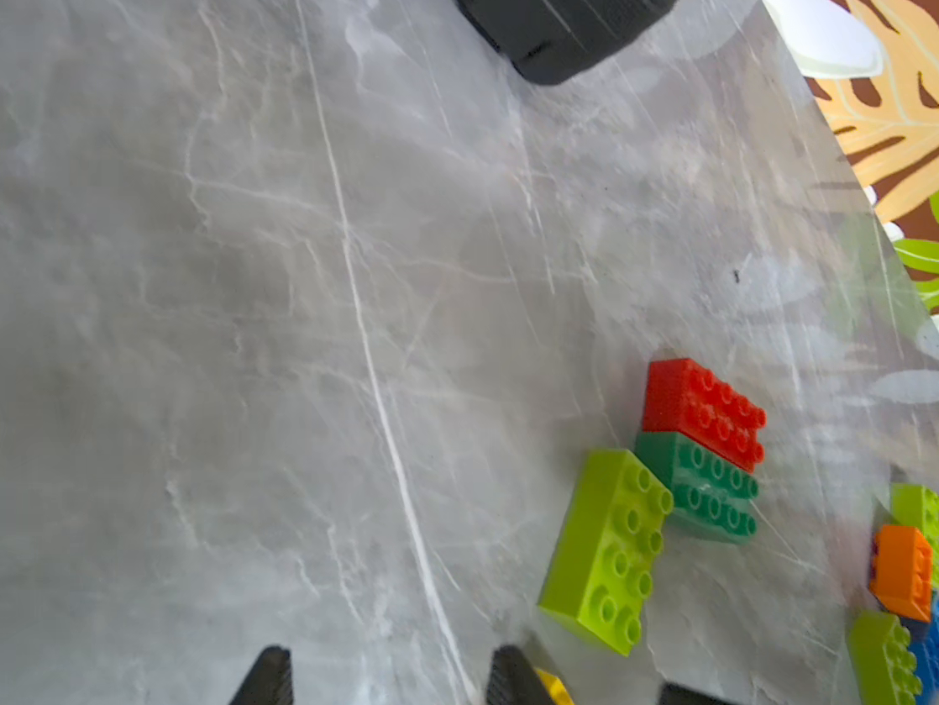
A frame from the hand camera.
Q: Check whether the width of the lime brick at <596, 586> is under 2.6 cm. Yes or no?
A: no
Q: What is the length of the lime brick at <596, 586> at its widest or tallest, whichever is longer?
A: 6.4 cm
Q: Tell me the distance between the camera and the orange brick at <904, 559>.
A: 37.2 cm
